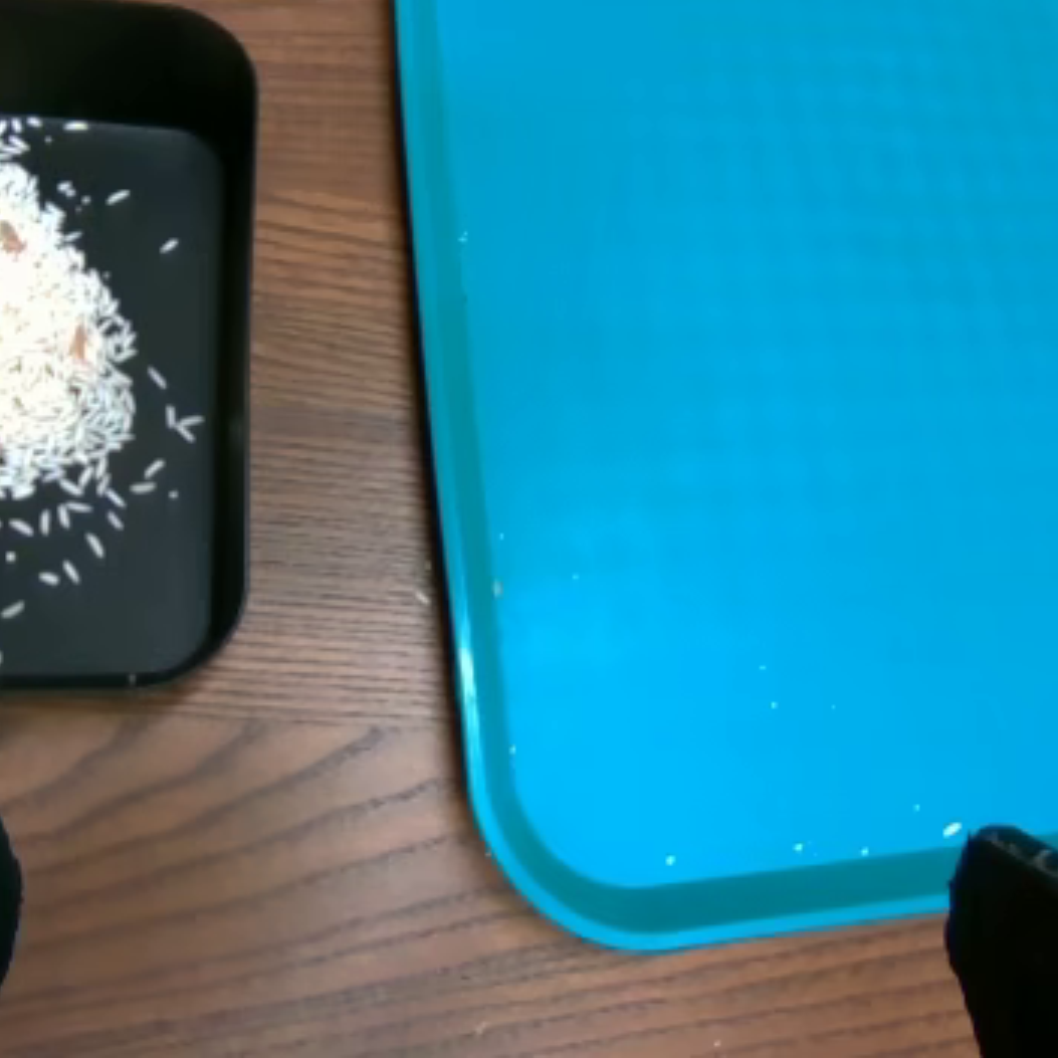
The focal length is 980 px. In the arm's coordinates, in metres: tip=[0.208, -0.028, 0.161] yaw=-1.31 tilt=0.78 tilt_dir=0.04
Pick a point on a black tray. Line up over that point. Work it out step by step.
Black tray: pixel (134, 67)
Where the gripper would land: (339, 831)
Error right in the picture ≈ -0.073 m
Error up in the picture ≈ 0.208 m
Picture right, in the arm's axes = (cos(yaw), sin(yaw)) = (cos(-1.31), sin(-1.31)) = (0.258, -0.966)
Picture up, in the arm's axes = (-sin(yaw), cos(yaw)) = (0.966, 0.258)
Move = error right * picture right + error up * picture up = -0.073 * (0.258, -0.966) + 0.208 * (0.966, 0.258) = (0.182, 0.124) m
New position = tip + move = (0.208, -0.028) + (0.182, 0.124) = (0.390, 0.096) m
Distance to move = sqrt(0.182^2 + 0.124^2) = 0.220 m
Already lined up (within 0.02 m)? 0.220 >= 0.02, so no
